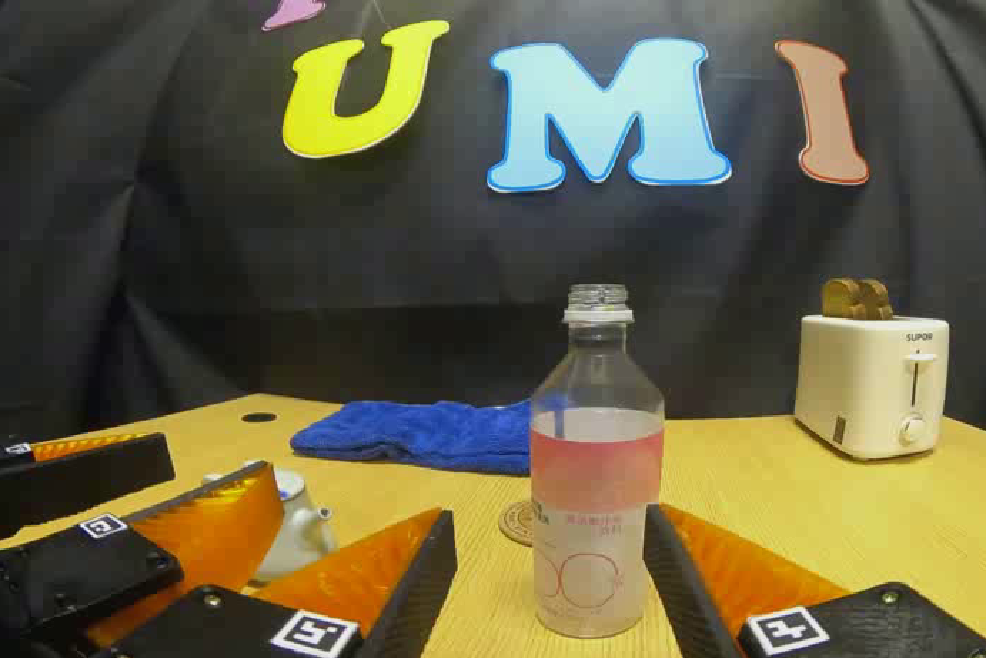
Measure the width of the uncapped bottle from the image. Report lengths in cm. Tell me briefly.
It's about 5.2 centimeters across.
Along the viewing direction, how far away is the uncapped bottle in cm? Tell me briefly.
The camera is 16.1 centimeters from the uncapped bottle.
